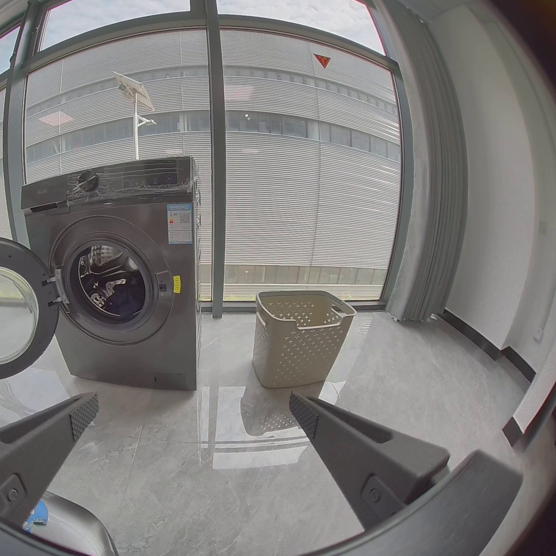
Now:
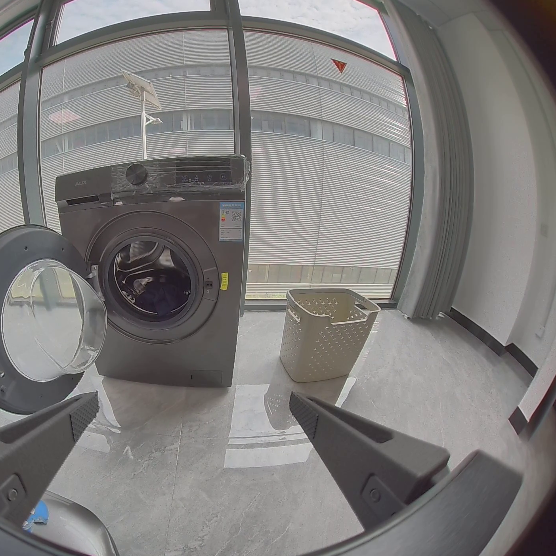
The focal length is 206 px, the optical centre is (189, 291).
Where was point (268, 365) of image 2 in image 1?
[240, 368]
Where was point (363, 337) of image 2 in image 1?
[338, 342]
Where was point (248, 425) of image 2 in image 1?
[213, 430]
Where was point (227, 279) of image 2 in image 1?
[179, 282]
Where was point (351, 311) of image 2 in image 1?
[328, 314]
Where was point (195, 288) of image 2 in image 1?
[150, 291]
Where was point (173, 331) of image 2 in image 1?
[133, 333]
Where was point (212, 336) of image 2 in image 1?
[171, 339]
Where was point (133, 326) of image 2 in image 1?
[96, 328]
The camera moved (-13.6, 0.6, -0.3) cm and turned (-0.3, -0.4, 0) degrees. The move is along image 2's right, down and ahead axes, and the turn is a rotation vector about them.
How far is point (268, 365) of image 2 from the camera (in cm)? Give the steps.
Match in image 1: (240, 368)
Lens distortion: too large to triangulate
Estimated depth: about 91.4 cm
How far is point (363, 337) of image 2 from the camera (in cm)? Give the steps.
Match in image 1: (338, 342)
Lens distortion: too large to triangulate
Estimated depth: about 68.8 cm
